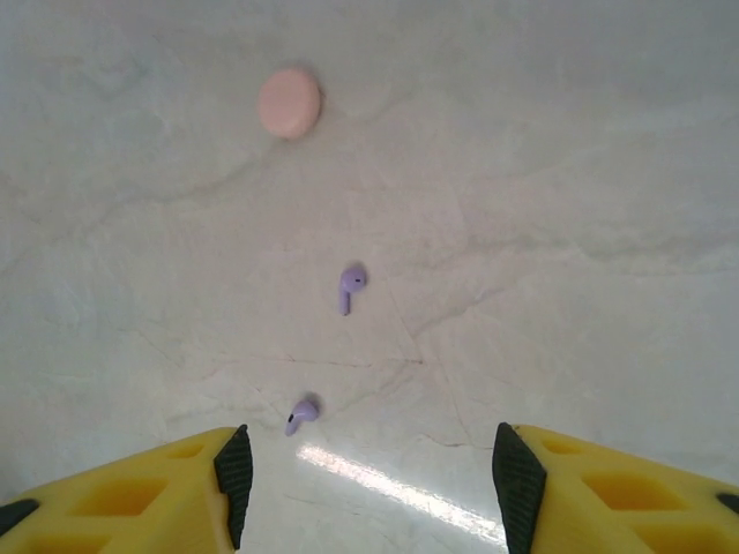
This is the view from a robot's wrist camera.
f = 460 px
The difference in camera distance, the round pink disc @ (x=289, y=102) minus the point at (x=678, y=225), is 3.3 inches.
The point at (x=178, y=434) appears at a camera distance of 14.8 inches.
Measured point to point, the point at (x=437, y=121) and the round pink disc @ (x=289, y=102) are 4.1 inches apart.
The range from the camera to the point at (x=717, y=372) is 8.8 inches.
The real-world distance between the point at (x=296, y=508) and the point at (x=717, y=372) is approximately 10.7 inches.
